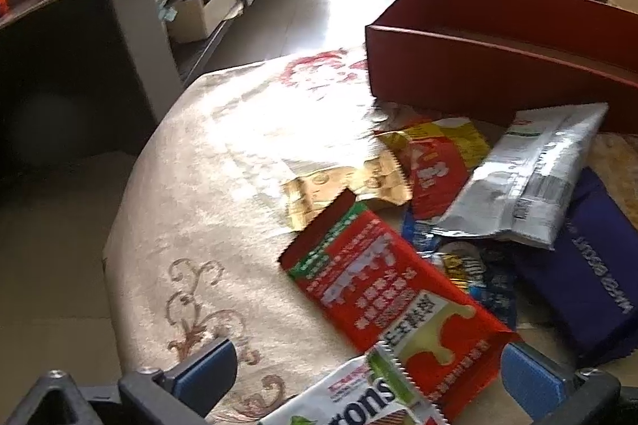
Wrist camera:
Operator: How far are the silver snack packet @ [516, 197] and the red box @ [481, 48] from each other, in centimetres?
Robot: That's roughly 12.4 cm.
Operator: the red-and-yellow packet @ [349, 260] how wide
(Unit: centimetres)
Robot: About 5.5 cm.
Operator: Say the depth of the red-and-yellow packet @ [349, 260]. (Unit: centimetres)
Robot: Looks like 21.9 cm.
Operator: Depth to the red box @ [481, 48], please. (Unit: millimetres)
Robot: That's 262 mm.
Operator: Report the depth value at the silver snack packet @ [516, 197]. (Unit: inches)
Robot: I'd say 8.2 in.
